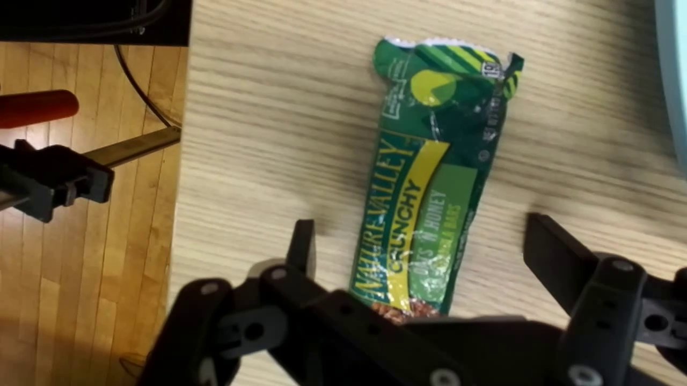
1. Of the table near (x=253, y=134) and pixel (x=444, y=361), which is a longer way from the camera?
Looks like the table near (x=253, y=134).
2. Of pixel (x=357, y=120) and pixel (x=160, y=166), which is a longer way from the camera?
Looks like pixel (x=160, y=166).
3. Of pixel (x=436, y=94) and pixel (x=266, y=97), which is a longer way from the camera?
Looks like pixel (x=266, y=97).
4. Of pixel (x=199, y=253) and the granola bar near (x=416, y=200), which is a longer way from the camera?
Looks like pixel (x=199, y=253).
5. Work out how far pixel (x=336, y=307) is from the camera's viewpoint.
Maybe 9.0 cm.
